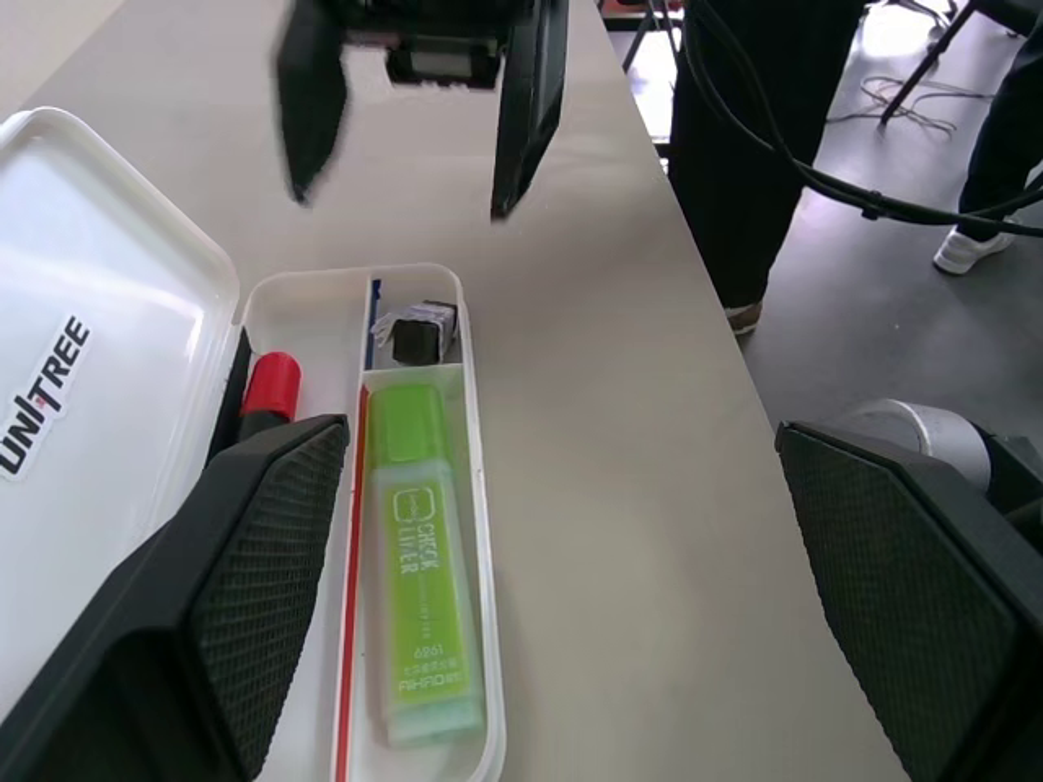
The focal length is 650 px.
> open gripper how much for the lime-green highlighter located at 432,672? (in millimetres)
around 24 millimetres
